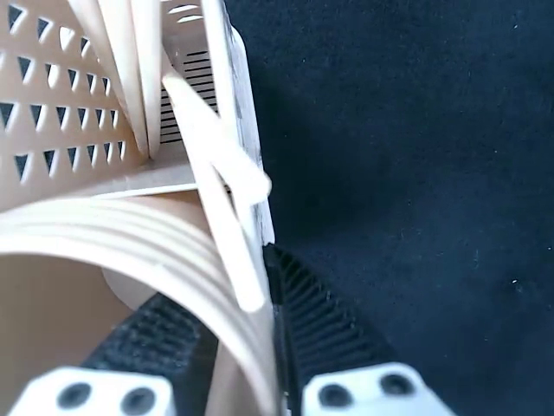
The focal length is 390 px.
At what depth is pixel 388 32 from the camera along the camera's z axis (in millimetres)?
209

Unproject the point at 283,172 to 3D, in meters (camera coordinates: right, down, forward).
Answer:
(0.007, -0.018, 0.231)

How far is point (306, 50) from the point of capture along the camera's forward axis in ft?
0.694

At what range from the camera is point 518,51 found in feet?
0.688

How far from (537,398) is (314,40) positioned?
10.86 inches

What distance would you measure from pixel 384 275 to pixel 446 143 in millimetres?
86

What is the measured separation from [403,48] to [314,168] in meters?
0.080

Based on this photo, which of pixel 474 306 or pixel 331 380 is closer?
pixel 331 380

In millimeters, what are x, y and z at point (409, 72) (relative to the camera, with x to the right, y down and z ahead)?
(75, -71, 214)

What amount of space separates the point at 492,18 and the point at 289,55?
10.7 centimetres

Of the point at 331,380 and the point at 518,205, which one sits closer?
the point at 331,380

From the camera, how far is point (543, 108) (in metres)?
0.216

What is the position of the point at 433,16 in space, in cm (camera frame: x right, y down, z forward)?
(8.4, -9.8, 20.7)

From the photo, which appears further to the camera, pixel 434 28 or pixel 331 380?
pixel 434 28

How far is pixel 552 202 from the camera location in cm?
22.8

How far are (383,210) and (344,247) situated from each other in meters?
0.033

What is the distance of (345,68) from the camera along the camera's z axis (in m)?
0.213

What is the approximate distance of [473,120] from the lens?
21.9 centimetres

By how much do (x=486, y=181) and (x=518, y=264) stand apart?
0.057 meters

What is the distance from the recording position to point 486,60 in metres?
0.211

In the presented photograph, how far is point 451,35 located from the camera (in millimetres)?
209
